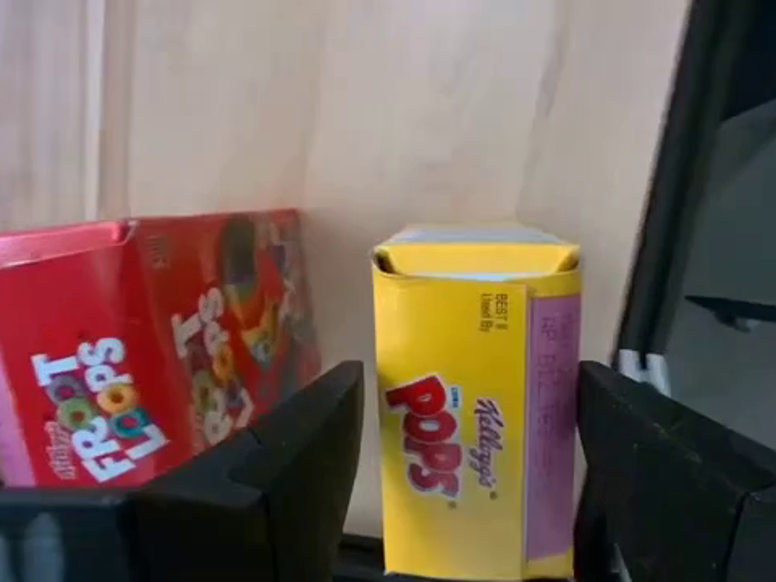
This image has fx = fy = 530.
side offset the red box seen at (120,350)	Left by 2.8 inches
